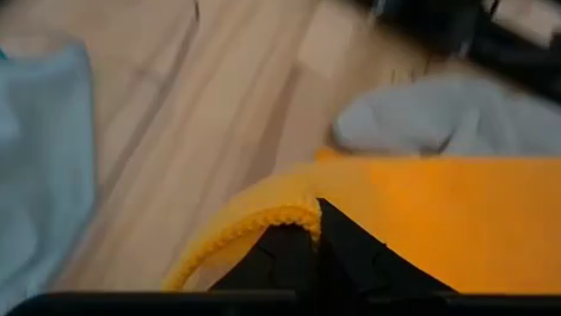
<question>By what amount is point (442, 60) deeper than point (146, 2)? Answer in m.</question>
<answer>0.080 m.</answer>
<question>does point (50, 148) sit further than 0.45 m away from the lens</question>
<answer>No.</answer>
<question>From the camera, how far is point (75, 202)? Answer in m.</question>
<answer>0.275 m.</answer>
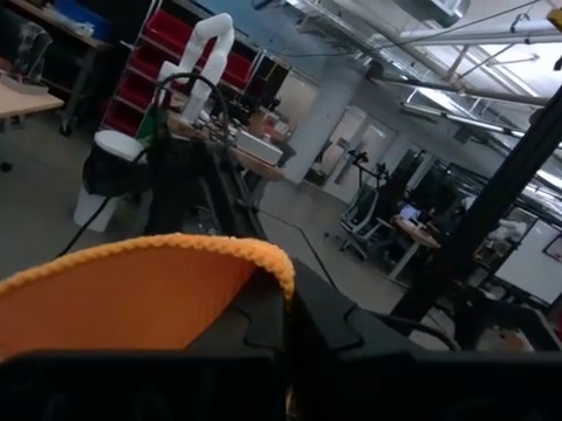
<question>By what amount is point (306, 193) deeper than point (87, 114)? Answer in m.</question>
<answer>1.434 m.</answer>
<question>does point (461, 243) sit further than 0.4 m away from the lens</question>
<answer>Yes.</answer>
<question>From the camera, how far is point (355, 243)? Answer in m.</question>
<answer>5.199 m.</answer>
